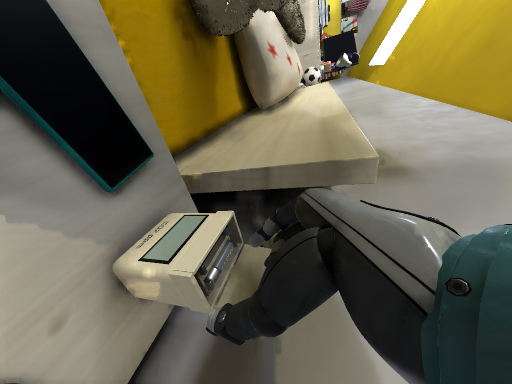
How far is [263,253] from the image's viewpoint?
0.220m

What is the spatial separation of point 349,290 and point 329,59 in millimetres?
3035

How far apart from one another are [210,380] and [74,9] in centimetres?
37.8

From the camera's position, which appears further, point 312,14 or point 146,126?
point 312,14

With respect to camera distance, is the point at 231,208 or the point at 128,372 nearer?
the point at 128,372

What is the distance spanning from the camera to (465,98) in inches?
28.49

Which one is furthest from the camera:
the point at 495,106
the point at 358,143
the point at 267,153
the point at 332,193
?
the point at 495,106

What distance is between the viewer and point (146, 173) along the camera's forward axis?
0.735 feet

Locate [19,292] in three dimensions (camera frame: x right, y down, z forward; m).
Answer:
(-0.163, 0.069, 0.128)

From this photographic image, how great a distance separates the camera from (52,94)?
0.466 feet

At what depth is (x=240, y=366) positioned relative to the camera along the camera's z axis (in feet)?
0.657

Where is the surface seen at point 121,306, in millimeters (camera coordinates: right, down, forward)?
(-137, 117, 190)

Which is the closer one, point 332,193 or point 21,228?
point 332,193

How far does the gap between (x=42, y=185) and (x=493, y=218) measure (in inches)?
21.39

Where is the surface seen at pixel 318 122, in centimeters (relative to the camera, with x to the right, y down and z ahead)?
(14.6, -16.3, 43.6)

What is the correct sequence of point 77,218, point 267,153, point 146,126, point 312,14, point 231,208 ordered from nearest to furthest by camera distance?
point 77,218 → point 146,126 → point 267,153 → point 231,208 → point 312,14

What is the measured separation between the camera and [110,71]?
0.627 feet

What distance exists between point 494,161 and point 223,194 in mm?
629

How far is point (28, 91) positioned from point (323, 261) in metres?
0.218

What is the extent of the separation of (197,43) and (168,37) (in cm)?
12.4

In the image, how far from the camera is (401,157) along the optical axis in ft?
1.644

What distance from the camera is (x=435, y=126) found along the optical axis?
0.625 metres

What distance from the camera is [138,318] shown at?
206 millimetres
